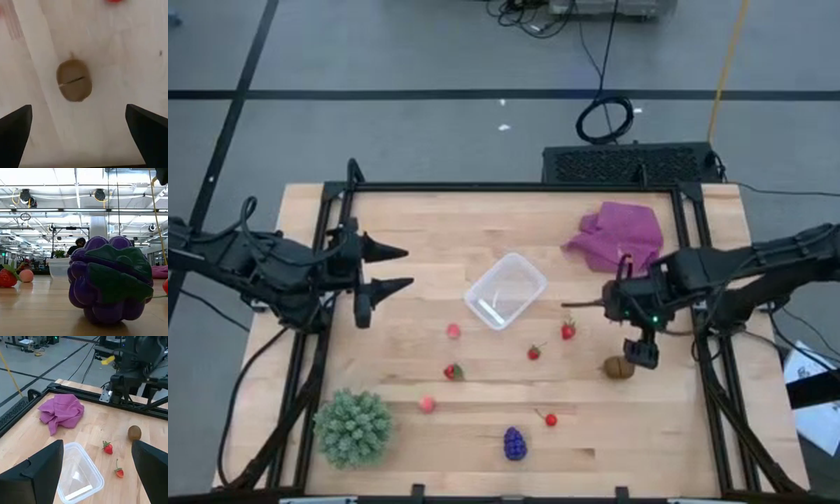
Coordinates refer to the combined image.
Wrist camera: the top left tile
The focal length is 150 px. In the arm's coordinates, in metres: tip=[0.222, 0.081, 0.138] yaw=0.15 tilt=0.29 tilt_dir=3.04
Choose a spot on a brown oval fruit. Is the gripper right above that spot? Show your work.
Brown oval fruit: at (74, 81)
Going straight down, the gripper lands at: (95, 70)
Gap right in the picture ~ -0.027 m
Gap up in the picture ~ -0.009 m
Picture right, in the arm's axes = (cos(yaw), sin(yaw)) = (cos(0.15), sin(0.15)) = (0.989, 0.149)
Picture up, in the arm's axes = (-sin(yaw), cos(yaw)) = (-0.149, 0.989)
Move = gap right * picture right + gap up * picture up = -0.027 * (0.989, 0.149) + (-0.009) * (-0.149, 0.989) = (-0.025, -0.013) m
Goal = tip + move = (0.222, 0.081) + (-0.025, -0.013) = (0.197, 0.068) m
Distance to move = sqrt((-0.025)**2 + (-0.013)**2) = 0.028 m
Lined up (within 0.02 m)? 0.028 >= 0.02, so no
